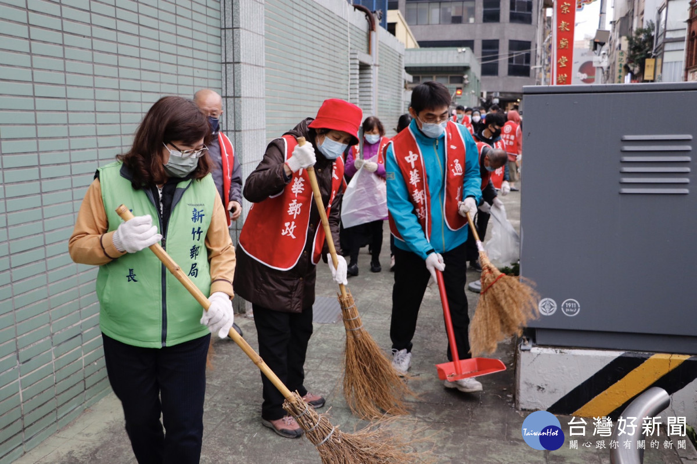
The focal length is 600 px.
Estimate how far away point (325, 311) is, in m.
5.80
